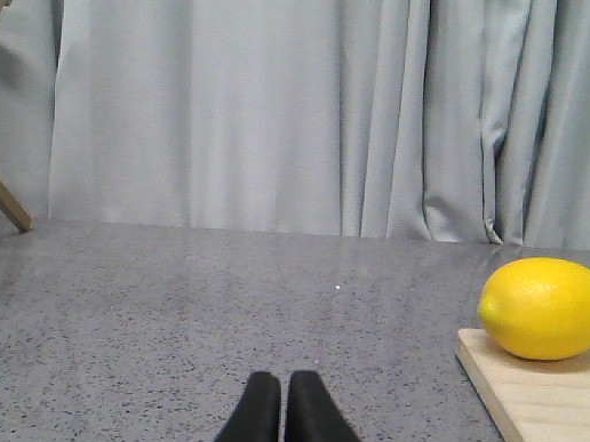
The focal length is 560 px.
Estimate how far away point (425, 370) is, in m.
0.382
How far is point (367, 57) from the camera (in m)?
0.678
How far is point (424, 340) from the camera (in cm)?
42.7
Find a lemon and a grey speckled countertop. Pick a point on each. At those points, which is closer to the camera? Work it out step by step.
Lemon: pixel (548, 307), depth: about 33.4 cm
Grey speckled countertop: pixel (170, 331), depth: about 42.0 cm
Depths: 33.4 < 42.0
Closer to the camera: lemon
